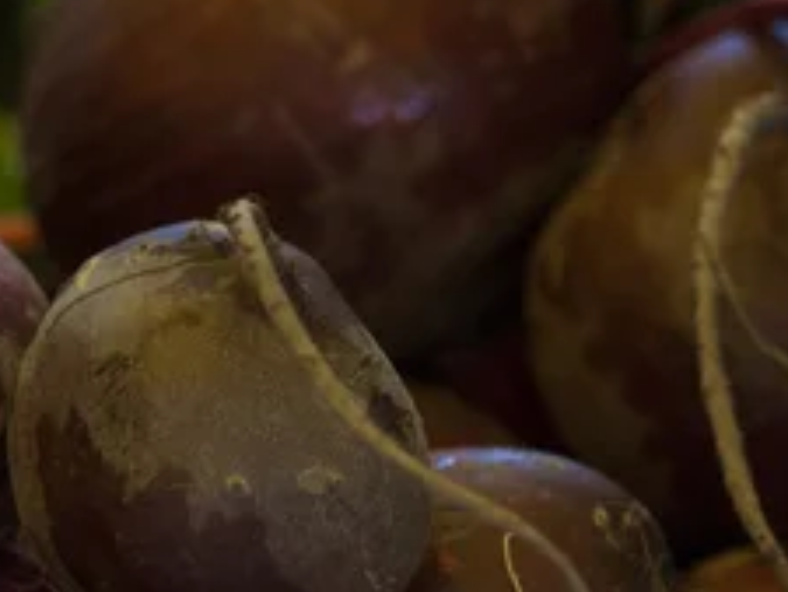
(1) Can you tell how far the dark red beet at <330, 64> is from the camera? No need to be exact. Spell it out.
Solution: Twenty-three inches.
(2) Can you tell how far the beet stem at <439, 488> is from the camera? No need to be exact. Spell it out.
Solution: Seventeen inches.
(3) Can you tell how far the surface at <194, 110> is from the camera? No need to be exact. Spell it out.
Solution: Twenty-three inches.
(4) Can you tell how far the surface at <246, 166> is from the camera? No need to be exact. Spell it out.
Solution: Twenty-three inches.
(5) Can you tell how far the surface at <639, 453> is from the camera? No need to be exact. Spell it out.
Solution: Twenty-three inches.
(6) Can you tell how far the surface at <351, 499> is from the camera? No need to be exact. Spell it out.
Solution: Seventeen inches.
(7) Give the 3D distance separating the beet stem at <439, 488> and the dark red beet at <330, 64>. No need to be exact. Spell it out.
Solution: Seven inches.
